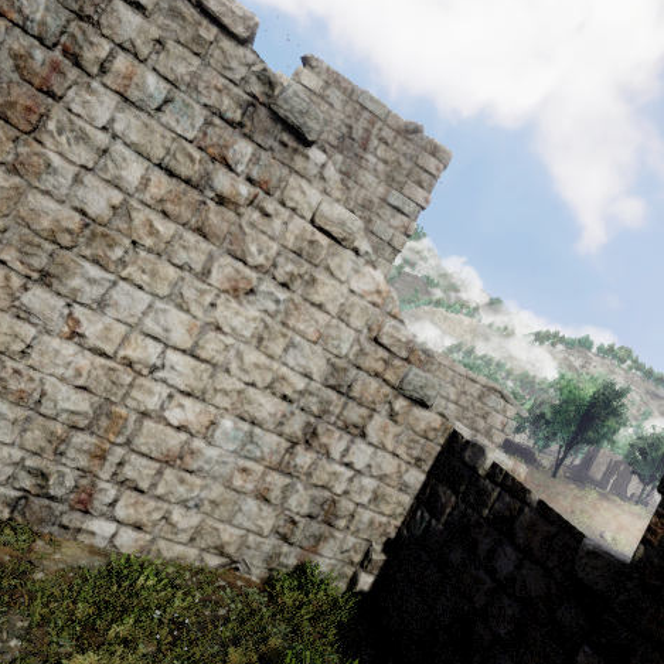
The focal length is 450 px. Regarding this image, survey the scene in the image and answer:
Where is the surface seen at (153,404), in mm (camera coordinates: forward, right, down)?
(6121, -2278, 967)

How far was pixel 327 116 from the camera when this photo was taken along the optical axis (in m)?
11.5

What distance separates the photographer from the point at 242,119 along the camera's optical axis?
20.5 feet

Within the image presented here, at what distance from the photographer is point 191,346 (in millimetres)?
6209

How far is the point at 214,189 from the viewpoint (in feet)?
20.3

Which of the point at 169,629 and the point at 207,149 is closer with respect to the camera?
the point at 169,629

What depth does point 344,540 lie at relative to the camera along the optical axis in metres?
7.01

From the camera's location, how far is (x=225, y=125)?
6202mm

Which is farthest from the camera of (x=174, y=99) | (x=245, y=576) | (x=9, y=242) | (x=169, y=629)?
(x=245, y=576)

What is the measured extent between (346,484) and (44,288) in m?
4.74

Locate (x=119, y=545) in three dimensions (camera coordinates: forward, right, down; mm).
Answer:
(6130, -2776, 2854)

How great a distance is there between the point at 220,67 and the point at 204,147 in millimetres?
1014

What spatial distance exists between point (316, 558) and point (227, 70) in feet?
22.8

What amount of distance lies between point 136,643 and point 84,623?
555 millimetres

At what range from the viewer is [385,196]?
38.3ft

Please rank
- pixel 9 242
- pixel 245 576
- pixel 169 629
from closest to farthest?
pixel 169 629
pixel 9 242
pixel 245 576

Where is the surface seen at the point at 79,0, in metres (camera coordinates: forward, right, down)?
(5.76, -2.77, -3.68)

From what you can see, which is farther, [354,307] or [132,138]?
[354,307]

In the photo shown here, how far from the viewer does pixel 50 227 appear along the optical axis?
576cm

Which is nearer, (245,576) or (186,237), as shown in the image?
(186,237)

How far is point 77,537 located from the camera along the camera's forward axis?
601cm

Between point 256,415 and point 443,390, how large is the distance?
7.88 meters

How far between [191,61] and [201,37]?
326 millimetres
